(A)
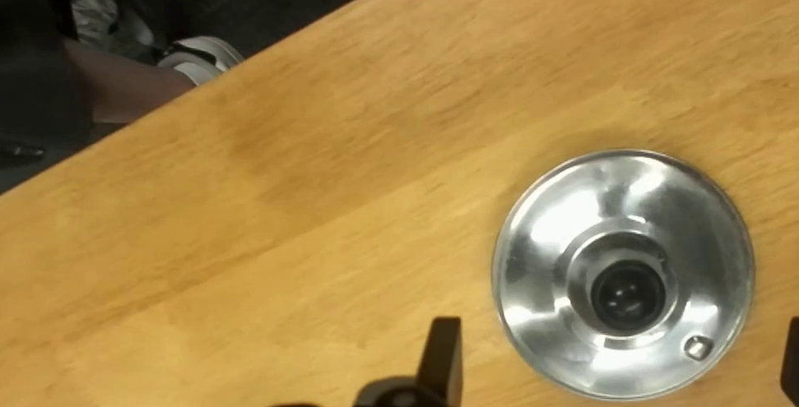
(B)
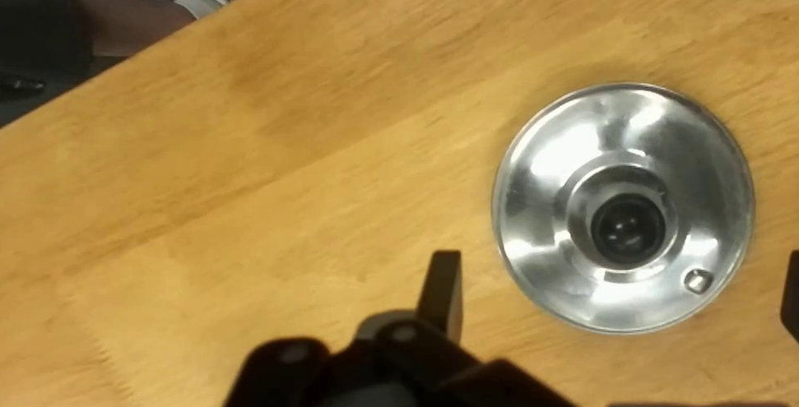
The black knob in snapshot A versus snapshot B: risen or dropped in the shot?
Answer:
dropped
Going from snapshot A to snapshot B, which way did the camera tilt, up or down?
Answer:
down
